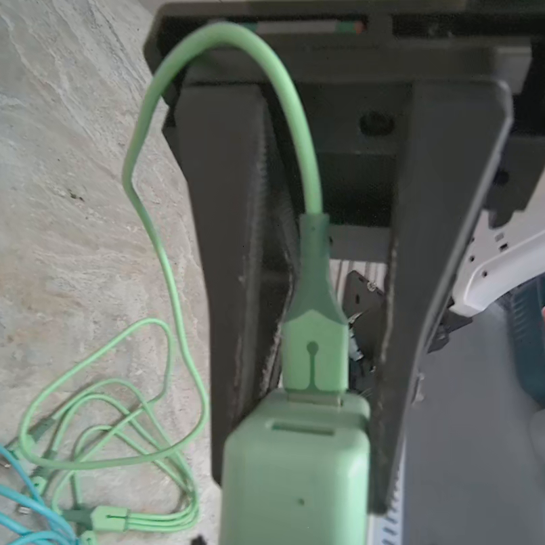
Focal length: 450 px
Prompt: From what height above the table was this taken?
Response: 34.9 centimeters.

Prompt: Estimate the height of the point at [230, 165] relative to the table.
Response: 28.2 centimeters.

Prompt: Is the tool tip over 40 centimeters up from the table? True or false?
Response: False.

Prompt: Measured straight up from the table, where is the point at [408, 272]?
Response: 30.0 centimeters.

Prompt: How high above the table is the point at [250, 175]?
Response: 28.5 centimeters.

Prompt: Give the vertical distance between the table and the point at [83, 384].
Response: 0.0 centimeters.

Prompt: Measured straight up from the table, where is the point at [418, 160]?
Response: 31.1 centimeters.

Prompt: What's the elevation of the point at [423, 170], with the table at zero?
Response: 31.1 centimeters.

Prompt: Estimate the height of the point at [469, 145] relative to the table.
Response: 32.0 centimeters.

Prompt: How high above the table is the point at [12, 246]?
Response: 0.0 centimeters.

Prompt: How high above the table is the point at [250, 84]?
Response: 29.2 centimeters.

